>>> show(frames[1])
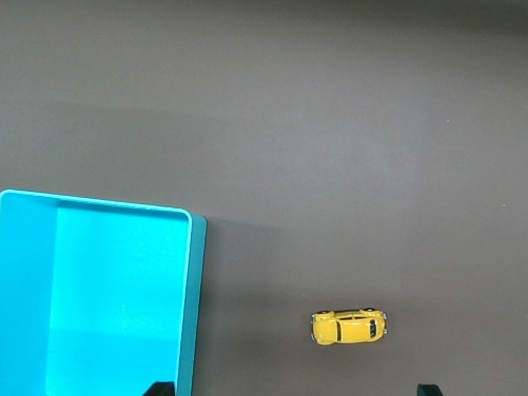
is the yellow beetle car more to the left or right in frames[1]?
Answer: Right
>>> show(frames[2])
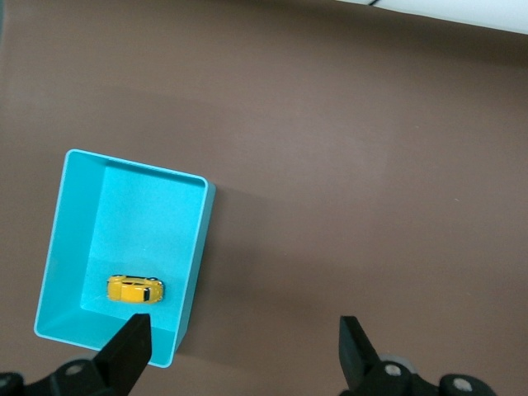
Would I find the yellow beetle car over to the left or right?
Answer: Left
